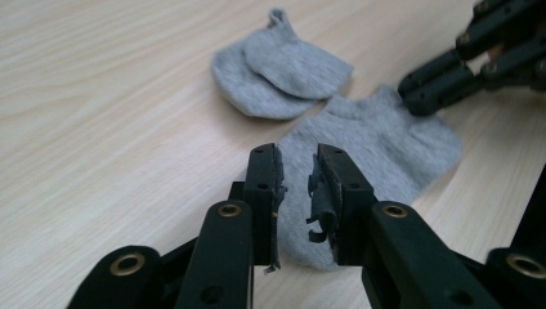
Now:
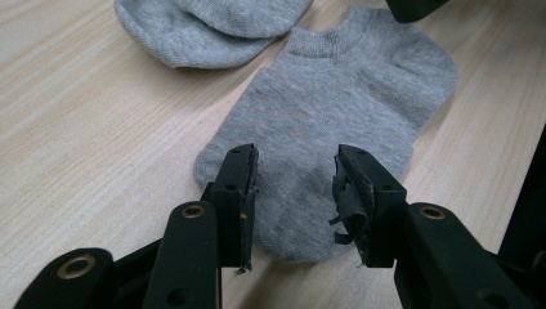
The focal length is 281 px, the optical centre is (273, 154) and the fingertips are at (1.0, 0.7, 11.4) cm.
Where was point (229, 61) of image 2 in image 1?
[288, 113]
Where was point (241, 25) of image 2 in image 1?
[300, 88]
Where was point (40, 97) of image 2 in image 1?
[143, 126]
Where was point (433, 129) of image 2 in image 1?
[435, 194]
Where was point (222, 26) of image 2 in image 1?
[284, 87]
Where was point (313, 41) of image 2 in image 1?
[347, 106]
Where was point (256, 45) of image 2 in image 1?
[308, 104]
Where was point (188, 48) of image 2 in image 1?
[256, 100]
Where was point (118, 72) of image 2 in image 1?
[201, 112]
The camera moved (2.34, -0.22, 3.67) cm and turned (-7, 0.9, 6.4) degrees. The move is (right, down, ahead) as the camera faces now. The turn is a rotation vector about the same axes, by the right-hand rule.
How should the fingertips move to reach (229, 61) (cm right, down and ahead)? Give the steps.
Same point in image 1: (288, 113)
Lens distortion: small
Corrected for the turn = (288, 113) rotated by (7, -0.9, -6.4) degrees = (277, 76)
Shift in x = 277 - 229 = 48 px
Pixels from centre = 277 - 273 = 4 px
Depth = (focal length · move right - pixels from centre · move ahead) / shift = (281 · 2.34 - 4 · 3.67) / 48 = (657.54 - 14.68) / 48 = 642.86 / 48 = 13.4 cm
Right of the camera = (x - centre x) · depth / focal length = (229 - 273) · 13.4 / 281 = -2.1 cm
Down from the camera = (y - centre y) · depth / focal length = (61 - 154) · 13.4 / 281 = -4.4 cm
From the fingertips = (right, down, depth) - fingertips = (-2.1, -4.4, 13.4) - (1.0, 0.7, 11.4) = (-3.1, -5.1, 2.0) cm
Between the fingers? no
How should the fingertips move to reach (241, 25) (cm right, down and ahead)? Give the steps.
Same point in image 1: (300, 88)
Lens distortion: small
Corrected for the turn = (300, 88) rotated by (7, -0.9, -6.4) degrees = (287, 48)
Shift in x = 287 - 241 = 46 px
Pixels from centre = 287 - 273 = 14 px
Depth = (focal length · move right - pixels from centre · move ahead) / shift = (281 · 2.34 - 14 · 3.67) / 46 = (657.54 - 51.38) / 46 = 606.16 / 46 = 13.2 cm
Right of the camera = (x - centre x) · depth / focal length = (241 - 273) · 13.2 / 281 = -1.5 cm
Down from the camera = (y - centre y) · depth / focal length = (25 - 154) · 13.2 / 281 = -6.1 cm
From the fingertips = (right, down, depth) - fingertips = (-1.5, -6.1, 13.2) - (1.0, 0.7, 11.4) = (-2.5, -6.8, 1.8) cm
Between the fingers? no
